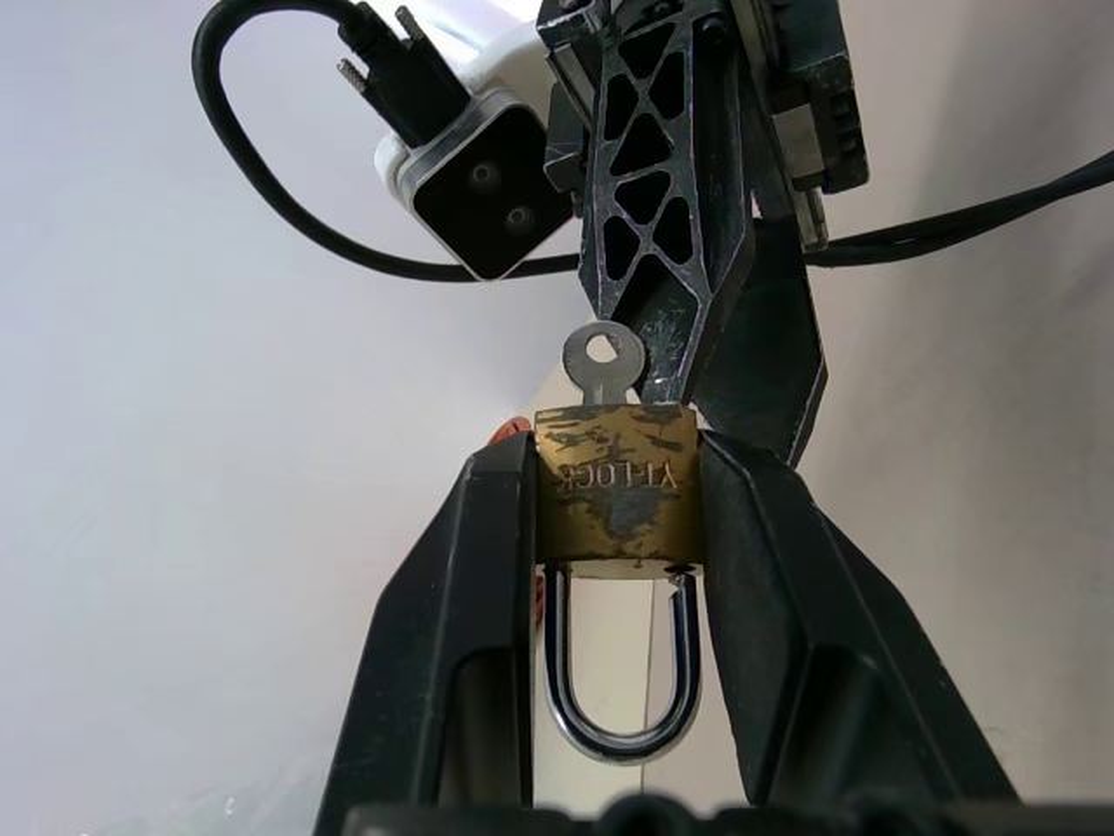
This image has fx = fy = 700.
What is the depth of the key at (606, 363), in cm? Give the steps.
Real size ≈ 1.2 cm
Endpoints: (563, 363), (644, 363)
Size in the image = 644 - 563 = 81 px
Distance = focal length * real size / size in the image = 700 * 1.2 / 81 = 10.4 cm
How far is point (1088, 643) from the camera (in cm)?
16.3
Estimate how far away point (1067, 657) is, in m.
0.166
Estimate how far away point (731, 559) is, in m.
0.079
